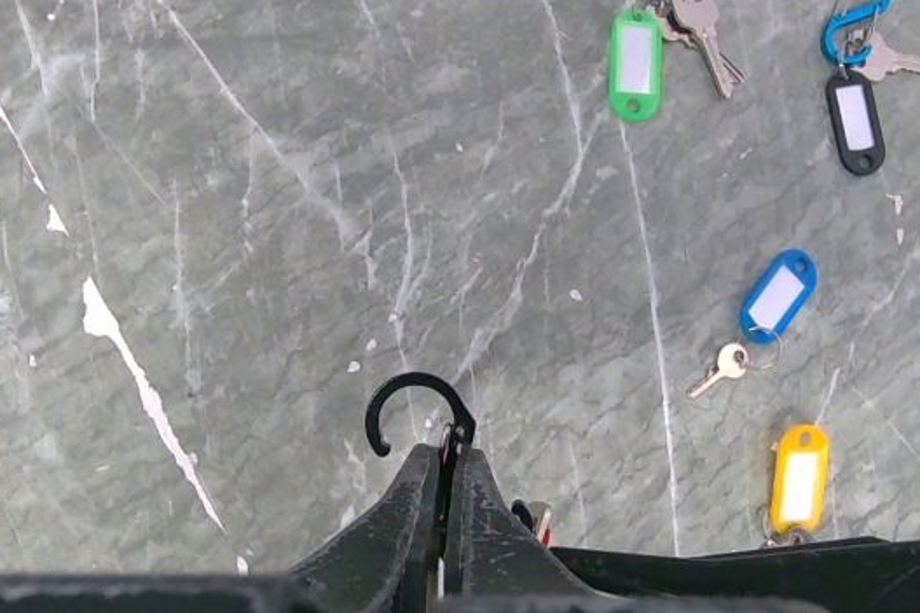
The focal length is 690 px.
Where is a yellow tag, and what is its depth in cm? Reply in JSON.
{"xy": [803, 446], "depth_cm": 28.1}
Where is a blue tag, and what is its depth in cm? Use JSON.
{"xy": [788, 283], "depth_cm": 29.4}
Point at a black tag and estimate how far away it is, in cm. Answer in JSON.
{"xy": [851, 96], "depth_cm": 30.9}
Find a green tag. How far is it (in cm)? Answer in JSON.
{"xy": [636, 34], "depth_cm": 28.9}
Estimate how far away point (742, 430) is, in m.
0.29
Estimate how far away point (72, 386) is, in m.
0.24
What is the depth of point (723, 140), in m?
0.30
